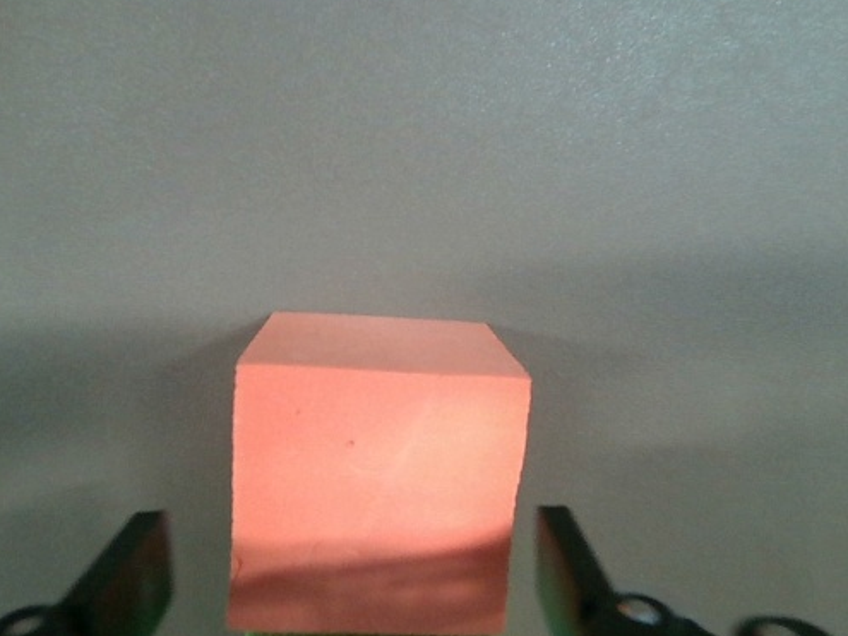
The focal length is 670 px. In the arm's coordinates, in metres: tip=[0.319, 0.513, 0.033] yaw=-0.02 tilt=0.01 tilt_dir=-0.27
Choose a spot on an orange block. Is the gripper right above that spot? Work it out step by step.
Orange block: pixel (379, 465)
Going straight down, the gripper lands at: (355, 520)
Error right in the picture ≈ 0.007 m
Error up in the picture ≈ 0.024 m
Picture right, in the arm's axes = (cos(yaw), sin(yaw)) = (cos(-0.02), sin(-0.02)) = (1.000, -0.020)
Picture up, in the arm's axes = (-sin(yaw), cos(yaw)) = (0.020, 1.000)
Move = error right * picture right + error up * picture up = 0.007 * (1.000, -0.020) + 0.024 * (0.020, 1.000) = (0.007, 0.024) m
New position = tip + move = (0.319, 0.513) + (0.007, 0.024) = (0.326, 0.537) m
Length of the move = sqrt(0.007^2 + 0.024^2) = 0.025 m
Lined up (within 0.02 m)? 0.025 >= 0.02, so no
